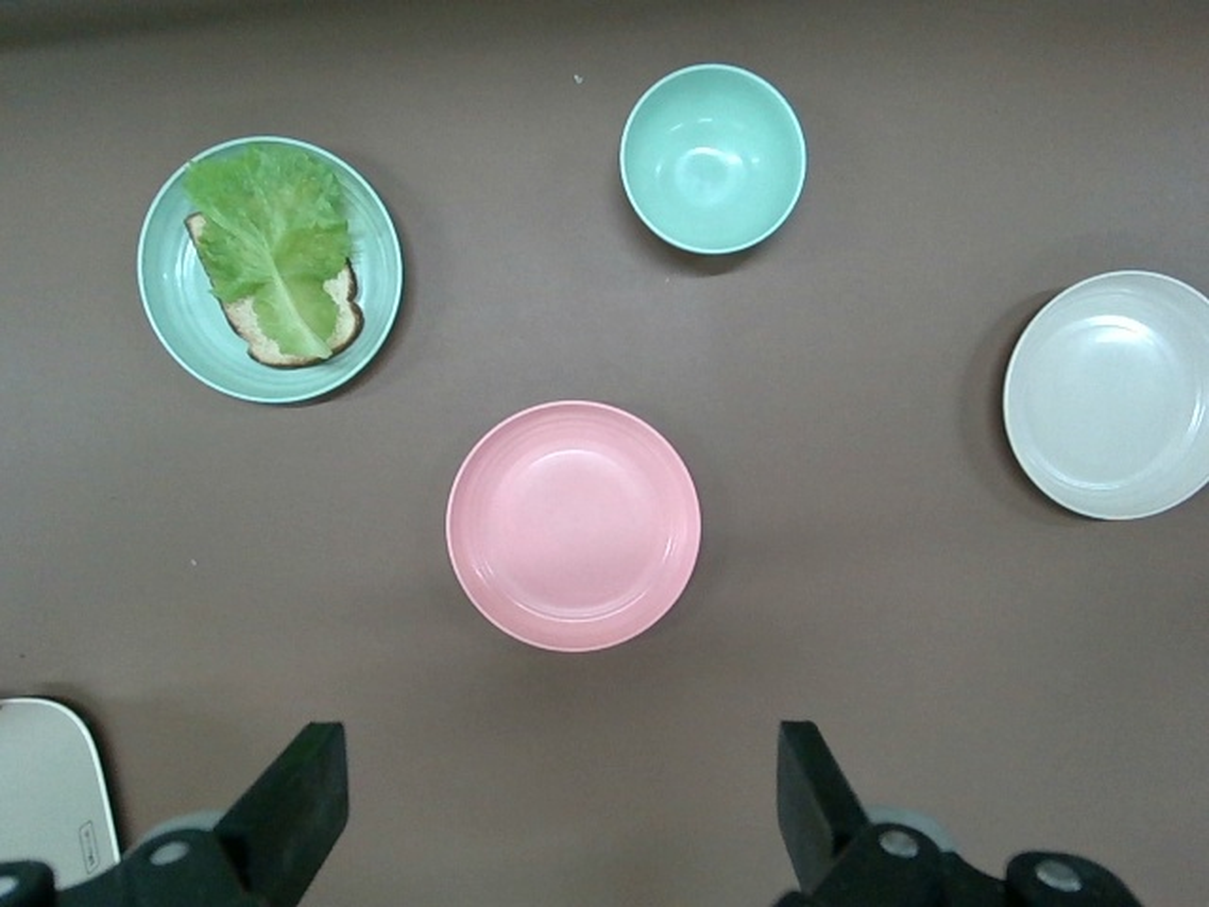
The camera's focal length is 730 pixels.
Which is shorter in length in real life, the mint-green bowl at pixel <711, 140> or the pink plate at pixel <573, 520>?
=> the mint-green bowl
is the mint-green bowl at pixel <711, 140> left or right of the green plate at pixel <186, 316> in this picture?
=> right
To place the pink plate at pixel <573, 520> at the green plate at pixel <186, 316>, which direction across the image would it travel, left or right?
=> left
Image-space vertical direction needed to move the green plate at pixel <186, 316> onto the pink plate at pixel <573, 520>: up or down?
=> down
